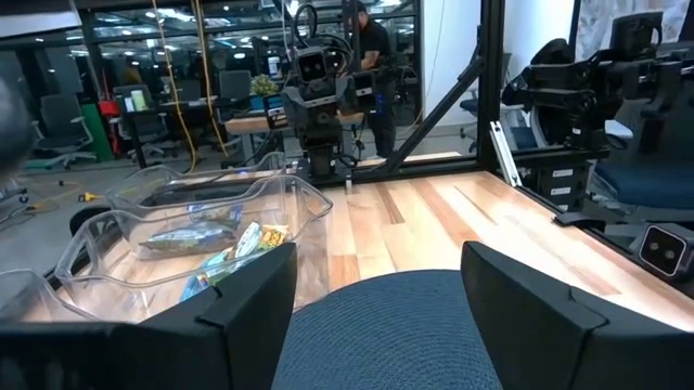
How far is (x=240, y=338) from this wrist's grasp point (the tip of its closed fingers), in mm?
54

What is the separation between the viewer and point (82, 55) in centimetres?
443.2

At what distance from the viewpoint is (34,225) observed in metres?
2.977

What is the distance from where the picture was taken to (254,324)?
0.072 m

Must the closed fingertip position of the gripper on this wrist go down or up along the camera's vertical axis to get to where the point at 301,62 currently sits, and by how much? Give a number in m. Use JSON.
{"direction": "up", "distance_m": 0.242}

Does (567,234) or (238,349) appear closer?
(238,349)

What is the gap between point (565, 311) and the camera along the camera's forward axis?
6.4 cm

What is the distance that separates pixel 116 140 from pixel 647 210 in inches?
214.98

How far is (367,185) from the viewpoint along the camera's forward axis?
0.755 metres

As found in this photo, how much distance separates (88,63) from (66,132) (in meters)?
1.005

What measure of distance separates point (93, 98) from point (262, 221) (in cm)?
533.5

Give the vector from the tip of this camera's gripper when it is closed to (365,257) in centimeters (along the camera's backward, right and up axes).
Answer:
(-37.0, 1.2, -6.1)

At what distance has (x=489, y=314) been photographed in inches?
3.49

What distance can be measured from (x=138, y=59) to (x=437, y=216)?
4976 millimetres

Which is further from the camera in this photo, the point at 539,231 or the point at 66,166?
the point at 66,166

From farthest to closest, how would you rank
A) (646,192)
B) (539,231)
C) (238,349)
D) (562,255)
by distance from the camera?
(646,192), (539,231), (562,255), (238,349)

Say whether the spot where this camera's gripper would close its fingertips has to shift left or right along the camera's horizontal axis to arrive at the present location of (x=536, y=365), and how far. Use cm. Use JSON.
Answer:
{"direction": "right", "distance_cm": 2.8}

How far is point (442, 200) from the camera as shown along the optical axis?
641mm

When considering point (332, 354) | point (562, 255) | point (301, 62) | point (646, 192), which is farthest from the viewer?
point (646, 192)

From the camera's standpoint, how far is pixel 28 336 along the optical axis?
0.035m

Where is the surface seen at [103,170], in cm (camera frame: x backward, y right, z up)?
(-440.5, -311.6, 35.4)

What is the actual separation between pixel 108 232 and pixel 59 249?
2.539m

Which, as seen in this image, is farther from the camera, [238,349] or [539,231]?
[539,231]

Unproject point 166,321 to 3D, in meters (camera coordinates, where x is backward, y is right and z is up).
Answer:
(-0.060, -0.032, -0.021)

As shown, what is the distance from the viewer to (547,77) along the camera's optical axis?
2.775ft

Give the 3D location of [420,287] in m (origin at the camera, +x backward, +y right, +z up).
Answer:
(-0.403, 0.081, -0.102)

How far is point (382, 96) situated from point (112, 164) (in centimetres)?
521.7
